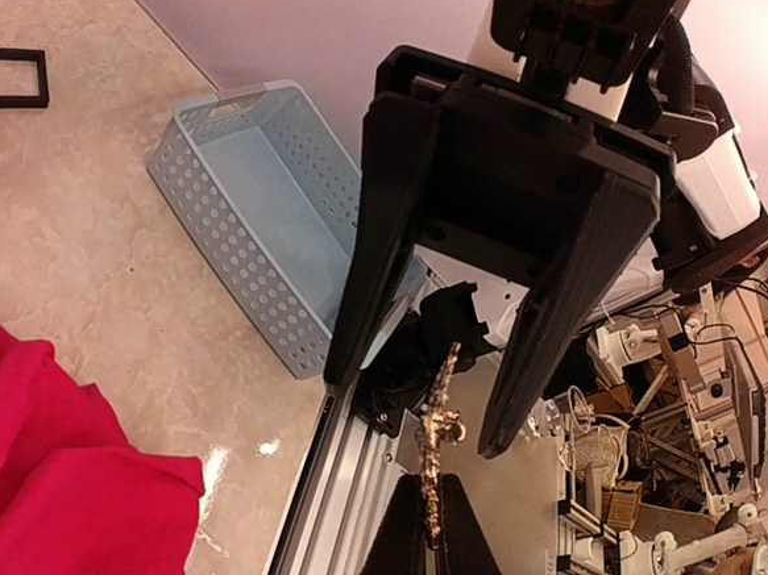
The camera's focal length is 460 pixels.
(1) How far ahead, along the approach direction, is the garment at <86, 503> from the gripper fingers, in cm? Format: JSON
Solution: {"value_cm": 4.5}
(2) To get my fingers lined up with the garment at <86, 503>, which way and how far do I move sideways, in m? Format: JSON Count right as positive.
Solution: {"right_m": -0.182}
